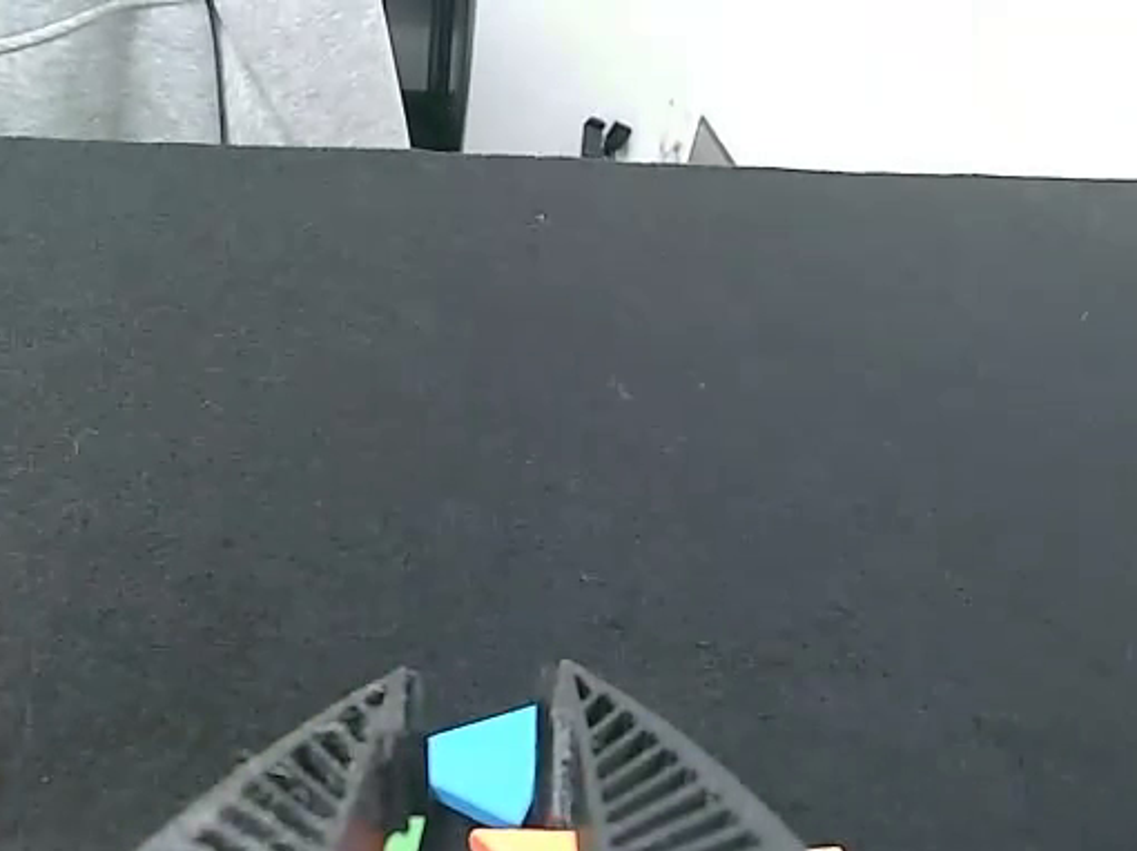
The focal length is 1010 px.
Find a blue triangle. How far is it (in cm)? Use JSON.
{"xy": [480, 769], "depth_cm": 21.1}
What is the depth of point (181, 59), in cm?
54.2
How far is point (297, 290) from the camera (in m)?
0.347
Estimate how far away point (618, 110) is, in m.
1.031
